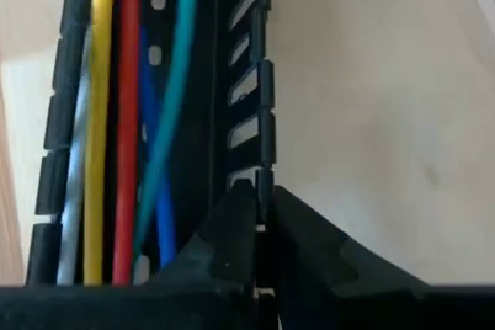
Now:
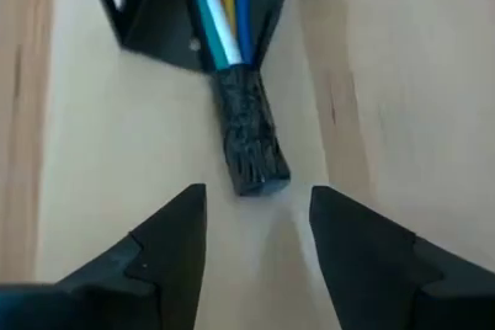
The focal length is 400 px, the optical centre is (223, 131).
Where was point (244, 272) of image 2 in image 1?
out of view
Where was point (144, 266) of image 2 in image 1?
on the gripper
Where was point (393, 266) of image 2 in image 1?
on the gripper
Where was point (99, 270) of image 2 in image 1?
on the gripper
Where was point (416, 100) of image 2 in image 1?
out of view
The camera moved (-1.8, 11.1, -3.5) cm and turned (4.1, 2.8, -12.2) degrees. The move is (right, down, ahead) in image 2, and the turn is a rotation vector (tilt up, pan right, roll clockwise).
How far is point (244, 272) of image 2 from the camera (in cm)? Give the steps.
Same point in image 1: out of view, so can't triangulate
Estimated depth ≈ 12.8 cm
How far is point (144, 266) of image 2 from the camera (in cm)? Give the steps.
Same point in image 1: it moves with the camera, so can't triangulate
Estimated depth ≈ 6.2 cm
